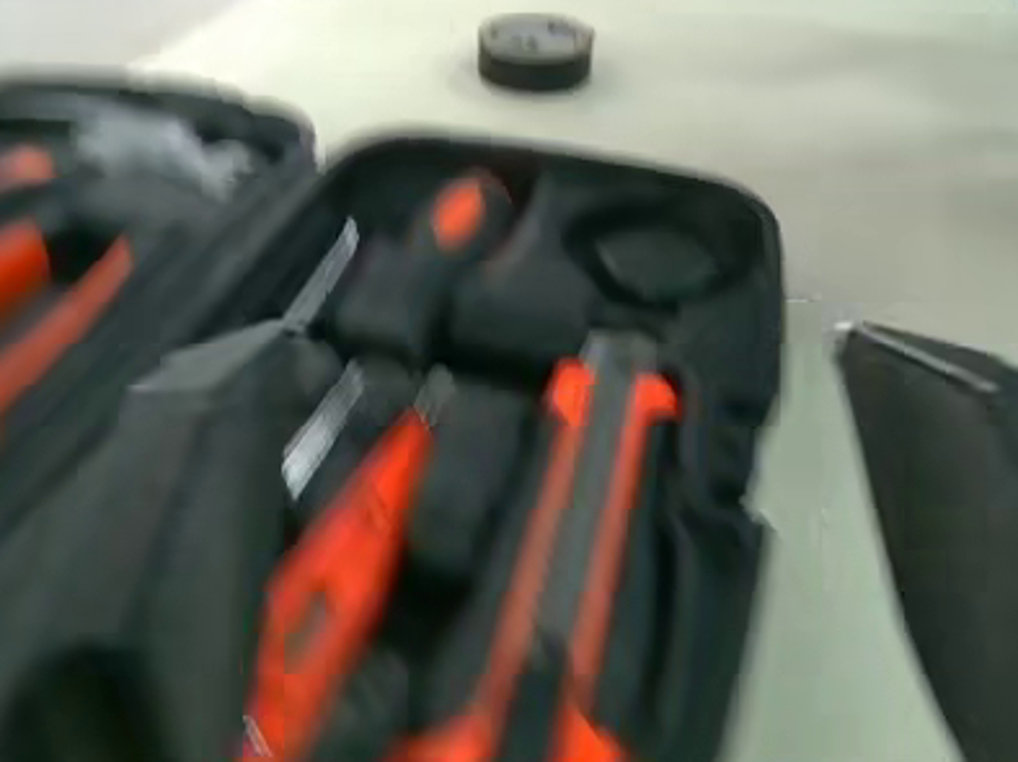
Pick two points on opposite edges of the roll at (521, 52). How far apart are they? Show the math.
Real span ~ 4.8 cm
Edges: (479, 52), (590, 52)
Span in the image = 590 - 479 = 111 px
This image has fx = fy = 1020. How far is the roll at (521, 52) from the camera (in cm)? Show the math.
Depth = focal length * real span / span in the image = 1020 * 4.8 / 111 = 44.1 cm
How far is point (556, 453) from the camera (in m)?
0.224
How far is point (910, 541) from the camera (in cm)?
8.6
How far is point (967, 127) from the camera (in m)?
0.410
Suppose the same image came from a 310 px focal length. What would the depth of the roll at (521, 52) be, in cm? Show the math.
Depth = focal length * real span / span in the image = 310 * 4.8 / 111 = 13.4 cm
